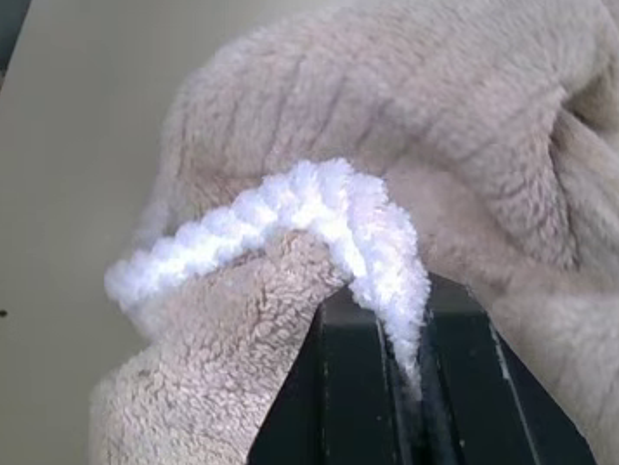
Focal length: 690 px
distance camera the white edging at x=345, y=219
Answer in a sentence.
It's 9.4 centimeters away.
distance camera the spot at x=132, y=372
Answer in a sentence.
It's 11.0 centimeters away.
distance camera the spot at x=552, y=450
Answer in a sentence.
It's 6.2 centimeters away.
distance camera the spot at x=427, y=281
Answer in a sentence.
It's 8.3 centimeters away.
